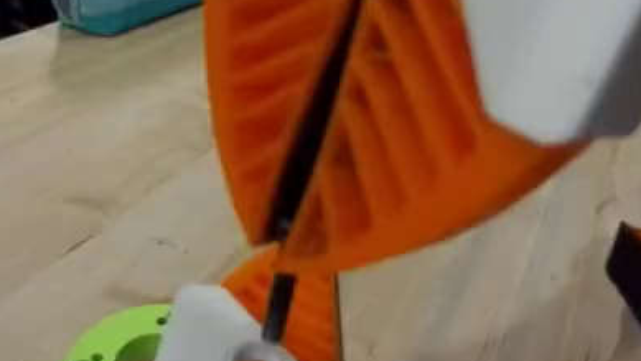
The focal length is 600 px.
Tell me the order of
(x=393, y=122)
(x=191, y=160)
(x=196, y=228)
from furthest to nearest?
(x=191, y=160) → (x=196, y=228) → (x=393, y=122)

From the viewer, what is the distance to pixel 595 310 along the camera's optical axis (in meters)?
0.408

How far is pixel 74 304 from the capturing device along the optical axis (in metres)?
0.362

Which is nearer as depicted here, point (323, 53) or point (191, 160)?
point (323, 53)

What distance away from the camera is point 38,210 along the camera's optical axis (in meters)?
0.432

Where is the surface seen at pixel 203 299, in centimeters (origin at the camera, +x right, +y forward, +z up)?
(-2.4, 12.2, -2.4)

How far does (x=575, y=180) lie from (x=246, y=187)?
0.490 metres

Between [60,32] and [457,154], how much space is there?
70.1 cm

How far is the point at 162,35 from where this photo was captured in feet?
2.395

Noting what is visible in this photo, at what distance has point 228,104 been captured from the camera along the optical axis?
0.453 feet

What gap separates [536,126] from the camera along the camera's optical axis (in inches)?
3.35

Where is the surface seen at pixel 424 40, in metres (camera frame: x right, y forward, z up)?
(0.019, 0.109, 0.025)

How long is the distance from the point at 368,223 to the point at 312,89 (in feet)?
0.099

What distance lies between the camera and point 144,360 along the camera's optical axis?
0.328 meters

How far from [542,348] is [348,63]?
319 millimetres

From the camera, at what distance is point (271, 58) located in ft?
0.439

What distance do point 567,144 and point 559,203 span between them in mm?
465

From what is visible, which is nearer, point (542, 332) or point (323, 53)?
point (323, 53)

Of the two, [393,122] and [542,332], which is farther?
[542,332]

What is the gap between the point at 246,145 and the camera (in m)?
0.137

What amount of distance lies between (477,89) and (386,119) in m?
0.019

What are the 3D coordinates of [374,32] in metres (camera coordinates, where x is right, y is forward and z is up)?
(0.010, 0.113, 0.028)

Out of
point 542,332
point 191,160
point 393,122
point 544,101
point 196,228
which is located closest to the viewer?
point 544,101
